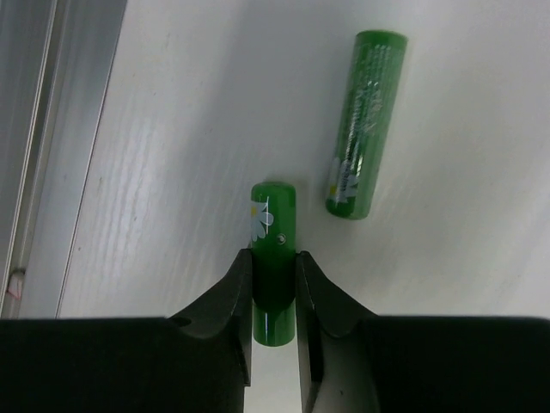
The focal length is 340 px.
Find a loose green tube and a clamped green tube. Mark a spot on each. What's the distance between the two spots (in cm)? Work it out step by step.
Loose green tube: at (365, 125), depth ≈ 12.6 cm
Clamped green tube: at (274, 224), depth ≈ 12.7 cm
Gap in the image plane ≈ 5.0 cm
Depth gap = 12.7 − 12.6 = 0.1 cm
Straight-line distance = √(gap in the image plane² + depth gap²) = √(5.0² + 0.1²) = 5.0 cm
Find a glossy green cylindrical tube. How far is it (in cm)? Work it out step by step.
Location: (273, 258)
Edges: (273, 181), (273, 346)
Size in pixels = 346 − 181 = 165 px
Actual size ≈ 6.5 cm
Depth = focal length × actual size / size in pixels = 340 × 6.5 / 165 = 13.4 cm
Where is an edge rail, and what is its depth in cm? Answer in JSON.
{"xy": [51, 129], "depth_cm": 13.9}
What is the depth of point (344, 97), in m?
0.132
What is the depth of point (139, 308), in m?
0.155
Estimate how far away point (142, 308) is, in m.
0.155
